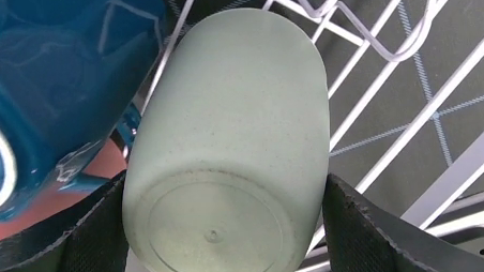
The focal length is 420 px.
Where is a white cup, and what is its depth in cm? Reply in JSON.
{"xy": [229, 161], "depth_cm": 10.5}
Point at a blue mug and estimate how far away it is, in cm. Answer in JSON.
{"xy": [29, 31], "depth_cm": 10.5}
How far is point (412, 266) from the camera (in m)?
0.077
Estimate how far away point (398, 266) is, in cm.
8.4
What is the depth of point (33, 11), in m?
0.110
